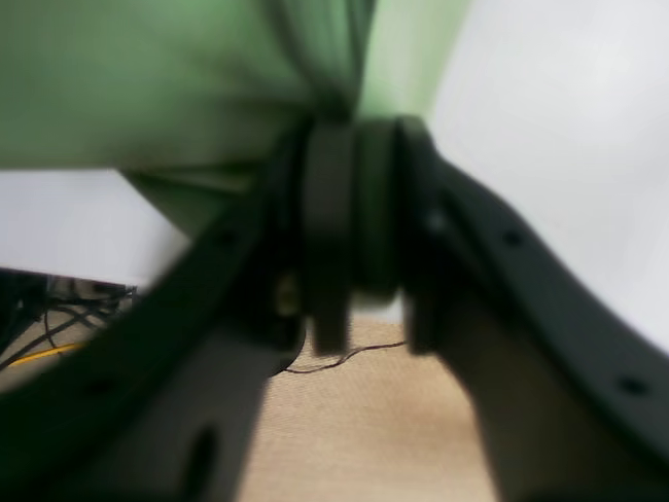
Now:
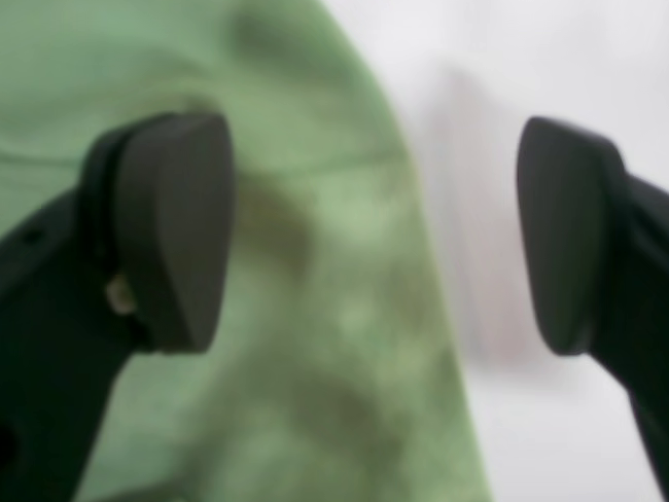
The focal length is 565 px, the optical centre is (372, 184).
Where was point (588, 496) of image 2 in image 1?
out of view
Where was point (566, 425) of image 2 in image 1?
out of view
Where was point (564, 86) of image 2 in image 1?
out of view
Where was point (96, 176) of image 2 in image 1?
on the gripper
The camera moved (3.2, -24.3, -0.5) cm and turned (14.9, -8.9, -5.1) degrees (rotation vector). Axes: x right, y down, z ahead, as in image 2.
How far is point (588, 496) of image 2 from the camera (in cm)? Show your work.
Same point in image 1: out of view, so can't triangulate
Estimated depth ≈ 15.8 cm
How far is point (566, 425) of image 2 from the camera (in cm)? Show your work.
Same point in image 1: out of view, so can't triangulate
Estimated depth ≈ 15.8 cm
